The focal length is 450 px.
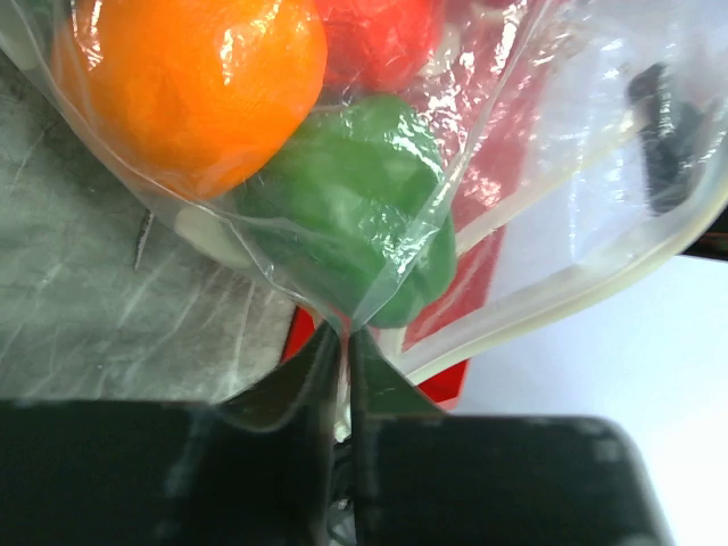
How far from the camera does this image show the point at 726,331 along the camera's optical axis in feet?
2.052

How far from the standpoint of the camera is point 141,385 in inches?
7.96

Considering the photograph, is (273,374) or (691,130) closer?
(273,374)

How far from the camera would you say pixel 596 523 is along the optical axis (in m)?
0.028

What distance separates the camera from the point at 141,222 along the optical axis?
18.3 cm

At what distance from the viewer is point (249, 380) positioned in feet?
0.905

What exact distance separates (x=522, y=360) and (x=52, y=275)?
2.279ft

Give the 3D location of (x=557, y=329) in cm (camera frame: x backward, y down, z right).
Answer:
(-71.2, 8.6, 31.4)

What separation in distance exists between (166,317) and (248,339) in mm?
66

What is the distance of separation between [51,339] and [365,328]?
0.386 ft

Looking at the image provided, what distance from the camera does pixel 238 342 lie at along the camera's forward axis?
0.257 m

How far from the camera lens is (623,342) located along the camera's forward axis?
0.673 meters

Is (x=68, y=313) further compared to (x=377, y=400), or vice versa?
(x=68, y=313)

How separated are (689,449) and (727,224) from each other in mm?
584

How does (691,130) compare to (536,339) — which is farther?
(536,339)

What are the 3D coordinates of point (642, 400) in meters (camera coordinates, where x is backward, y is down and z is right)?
(-0.653, 0.185, 0.415)

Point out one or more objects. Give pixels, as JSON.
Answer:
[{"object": "green pepper", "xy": [353, 216]}, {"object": "white zipper", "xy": [569, 298]}]

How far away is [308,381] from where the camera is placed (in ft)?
0.296
